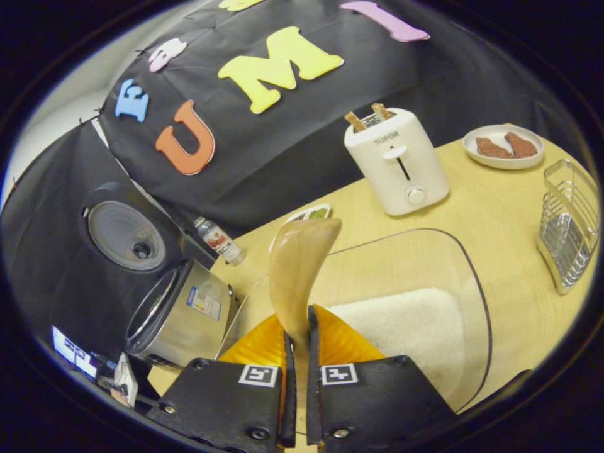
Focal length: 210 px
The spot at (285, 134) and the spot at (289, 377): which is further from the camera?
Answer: the spot at (285, 134)
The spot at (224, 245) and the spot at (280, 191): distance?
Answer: 0.289 m
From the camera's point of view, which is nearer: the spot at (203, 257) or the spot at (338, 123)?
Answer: the spot at (338, 123)
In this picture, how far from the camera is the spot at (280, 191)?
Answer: 0.695 m
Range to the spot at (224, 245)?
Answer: 0.555 m
